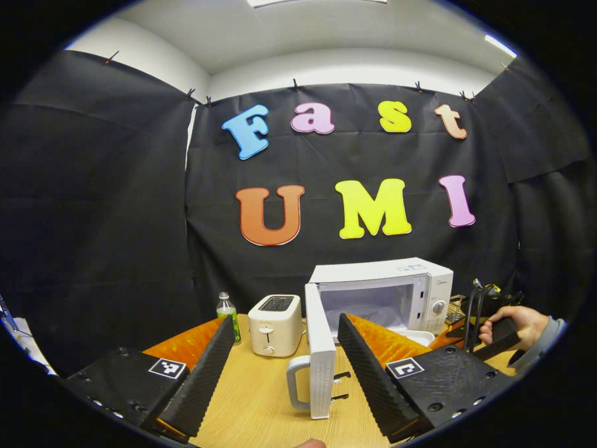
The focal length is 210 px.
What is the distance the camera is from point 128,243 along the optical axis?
62.5 centimetres

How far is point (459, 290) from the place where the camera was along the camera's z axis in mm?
720

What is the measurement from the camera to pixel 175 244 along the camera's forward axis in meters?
0.832

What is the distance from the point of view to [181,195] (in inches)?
35.12

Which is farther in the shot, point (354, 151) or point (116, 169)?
point (354, 151)

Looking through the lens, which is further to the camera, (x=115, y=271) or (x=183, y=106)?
(x=183, y=106)

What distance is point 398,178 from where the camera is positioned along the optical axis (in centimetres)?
85.7

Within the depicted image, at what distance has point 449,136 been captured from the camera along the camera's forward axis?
2.636ft

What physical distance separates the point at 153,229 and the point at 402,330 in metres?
1.009

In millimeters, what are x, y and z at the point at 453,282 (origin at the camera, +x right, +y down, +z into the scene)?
(717, 299, 734)

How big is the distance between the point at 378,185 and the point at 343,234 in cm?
29.6

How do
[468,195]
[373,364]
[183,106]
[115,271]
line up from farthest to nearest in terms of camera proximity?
[183,106] → [468,195] → [115,271] → [373,364]

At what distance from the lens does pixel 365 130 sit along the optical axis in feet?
2.942

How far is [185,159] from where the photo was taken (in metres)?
0.917

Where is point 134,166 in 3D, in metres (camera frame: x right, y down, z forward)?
(-0.693, -0.284, 0.658)

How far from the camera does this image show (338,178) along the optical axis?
0.902 m

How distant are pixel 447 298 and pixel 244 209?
0.864 m

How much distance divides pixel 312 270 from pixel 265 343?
1.473 feet

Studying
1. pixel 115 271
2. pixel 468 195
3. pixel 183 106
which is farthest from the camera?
pixel 183 106

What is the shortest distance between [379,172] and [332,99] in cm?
53.4

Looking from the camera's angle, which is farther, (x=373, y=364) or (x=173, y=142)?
(x=173, y=142)

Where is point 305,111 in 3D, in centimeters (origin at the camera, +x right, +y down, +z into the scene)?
(4.2, -66.2, 94.7)

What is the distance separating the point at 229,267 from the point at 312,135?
0.803 m
